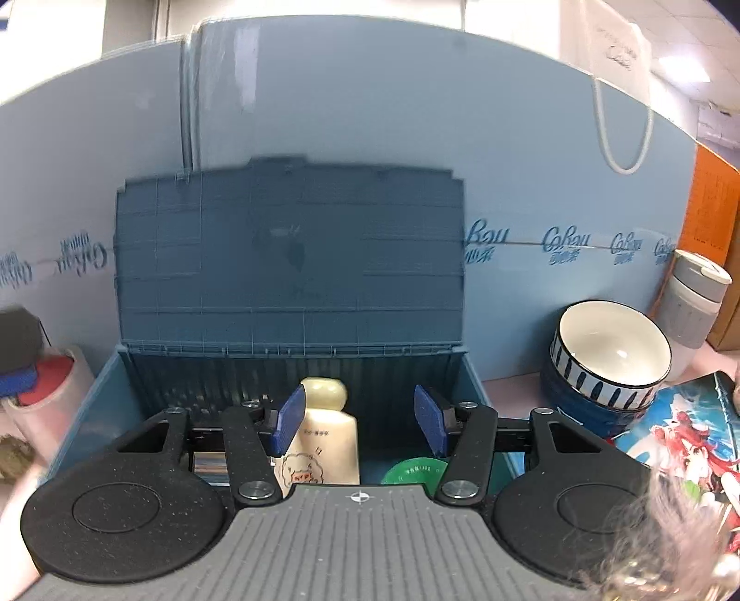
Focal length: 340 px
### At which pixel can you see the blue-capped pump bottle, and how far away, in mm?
no blue-capped pump bottle visible

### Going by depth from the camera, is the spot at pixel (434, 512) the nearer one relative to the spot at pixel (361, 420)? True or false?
true

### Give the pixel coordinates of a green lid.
(412, 472)

